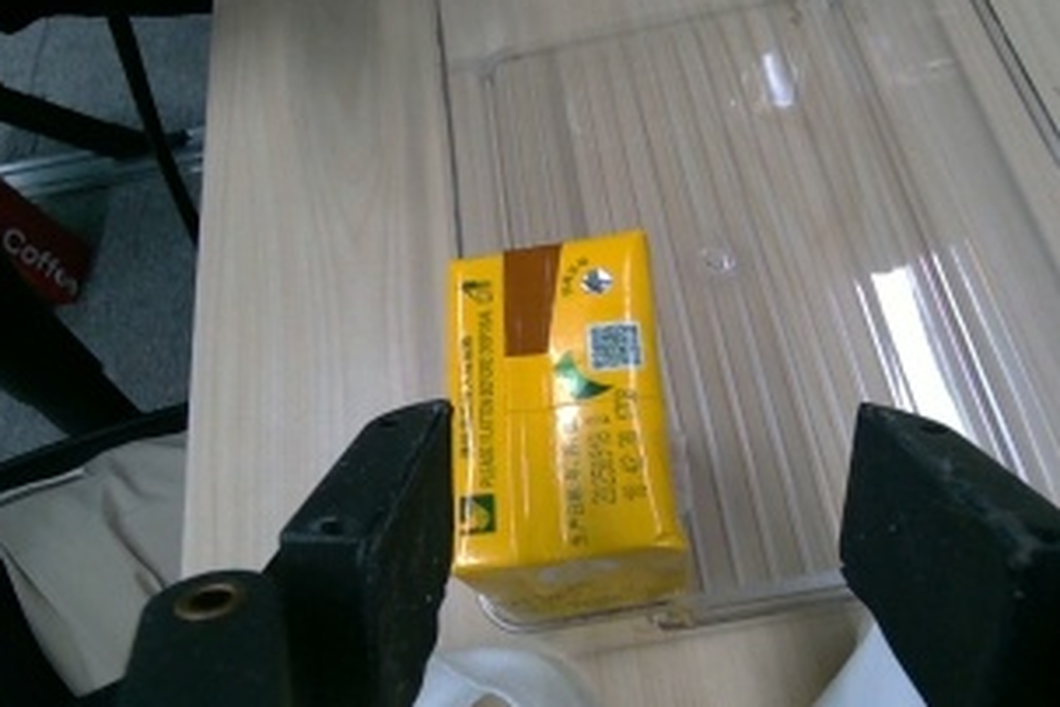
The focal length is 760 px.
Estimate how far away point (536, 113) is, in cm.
31.5
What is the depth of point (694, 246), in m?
0.277
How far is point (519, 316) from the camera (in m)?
0.145
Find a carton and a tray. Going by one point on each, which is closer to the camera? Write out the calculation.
Carton: pixel (561, 421), depth ≈ 13.5 cm
Tray: pixel (925, 243), depth ≈ 26.4 cm
Compare the depths: 13.5 < 26.4
Answer: carton
